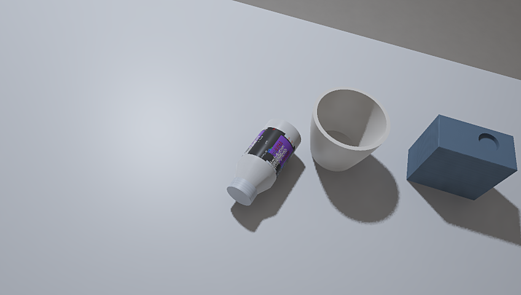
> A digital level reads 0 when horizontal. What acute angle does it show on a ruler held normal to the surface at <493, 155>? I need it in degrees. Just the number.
90
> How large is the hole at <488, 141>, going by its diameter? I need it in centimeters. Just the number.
2.3
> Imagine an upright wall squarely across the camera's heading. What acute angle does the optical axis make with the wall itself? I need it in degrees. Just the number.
33
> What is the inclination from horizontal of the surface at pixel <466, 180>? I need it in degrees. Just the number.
90
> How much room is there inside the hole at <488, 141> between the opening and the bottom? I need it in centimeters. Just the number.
0.5
